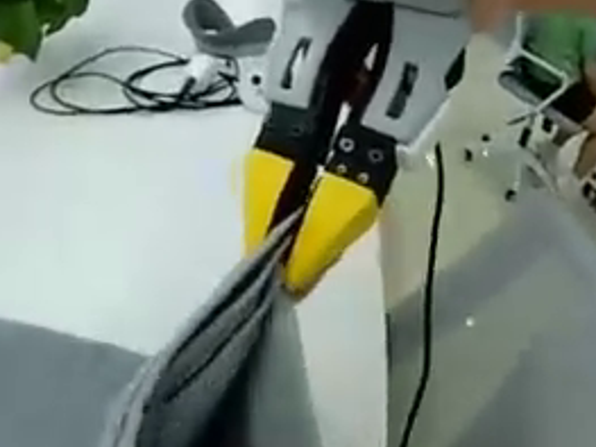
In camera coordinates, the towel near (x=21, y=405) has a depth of 27.1 cm.
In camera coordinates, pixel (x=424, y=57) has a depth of 18.4 cm.
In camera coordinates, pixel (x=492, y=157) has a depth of 271.2 cm.
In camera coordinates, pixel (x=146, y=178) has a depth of 49.9 cm.
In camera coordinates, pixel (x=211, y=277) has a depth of 40.8 cm.
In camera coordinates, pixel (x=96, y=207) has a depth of 44.5 cm.
